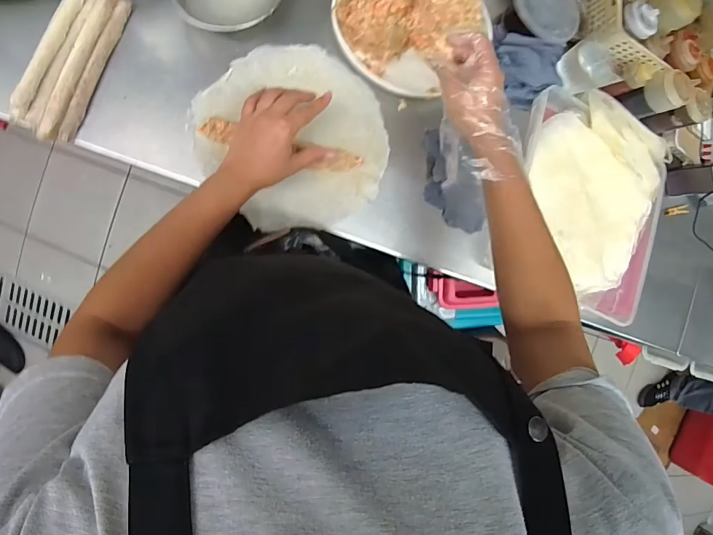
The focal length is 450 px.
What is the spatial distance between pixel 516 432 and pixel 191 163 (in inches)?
18.72

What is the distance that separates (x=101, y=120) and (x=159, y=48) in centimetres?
12.7

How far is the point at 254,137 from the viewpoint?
0.458m

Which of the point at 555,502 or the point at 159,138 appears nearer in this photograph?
the point at 555,502

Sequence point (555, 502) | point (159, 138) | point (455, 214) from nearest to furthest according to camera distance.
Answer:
point (555, 502) < point (159, 138) < point (455, 214)

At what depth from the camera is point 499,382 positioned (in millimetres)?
253

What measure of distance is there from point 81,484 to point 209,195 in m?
0.319

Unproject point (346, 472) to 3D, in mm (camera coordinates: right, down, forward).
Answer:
(-3, 93, 188)

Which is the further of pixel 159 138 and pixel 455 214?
pixel 455 214

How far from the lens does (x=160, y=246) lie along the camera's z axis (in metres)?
0.373

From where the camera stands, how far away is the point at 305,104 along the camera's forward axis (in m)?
0.484

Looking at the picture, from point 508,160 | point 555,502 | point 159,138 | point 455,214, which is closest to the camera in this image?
point 555,502

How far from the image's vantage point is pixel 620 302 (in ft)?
2.172

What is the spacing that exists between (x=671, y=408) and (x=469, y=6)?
2.199 m

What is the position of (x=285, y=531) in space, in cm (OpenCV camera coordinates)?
(-2.6, 10.7, 15.6)

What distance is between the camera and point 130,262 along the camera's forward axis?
362 mm

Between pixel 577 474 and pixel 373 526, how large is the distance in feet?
0.406

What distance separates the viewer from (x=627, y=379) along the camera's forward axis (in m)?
1.643

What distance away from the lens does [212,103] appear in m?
0.536

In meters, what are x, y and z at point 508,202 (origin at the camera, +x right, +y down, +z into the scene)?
(0.154, -0.063, 0.431)

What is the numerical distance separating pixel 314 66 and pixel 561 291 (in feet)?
1.353

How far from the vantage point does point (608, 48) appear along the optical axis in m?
0.554
